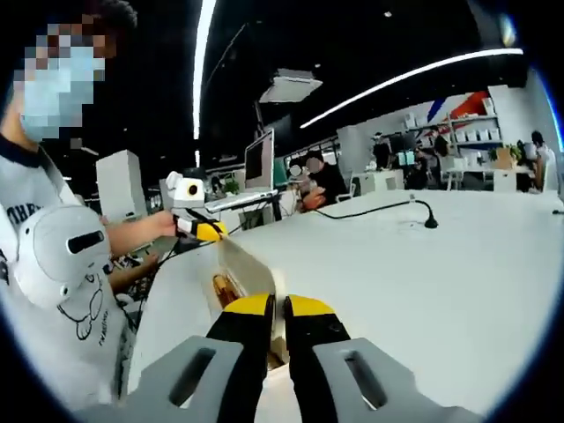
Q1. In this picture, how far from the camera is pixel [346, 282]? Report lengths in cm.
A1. 24.5 cm.

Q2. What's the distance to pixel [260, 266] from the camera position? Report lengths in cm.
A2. Close to 15.1 cm.

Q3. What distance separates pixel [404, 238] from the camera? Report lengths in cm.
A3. 33.3 cm from the camera.

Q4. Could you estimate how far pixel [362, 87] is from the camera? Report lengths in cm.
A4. 319.6 cm, roughly.

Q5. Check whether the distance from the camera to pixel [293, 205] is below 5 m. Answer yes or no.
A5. yes

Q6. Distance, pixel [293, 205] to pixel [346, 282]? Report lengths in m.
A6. Around 1.975 m, point to point.

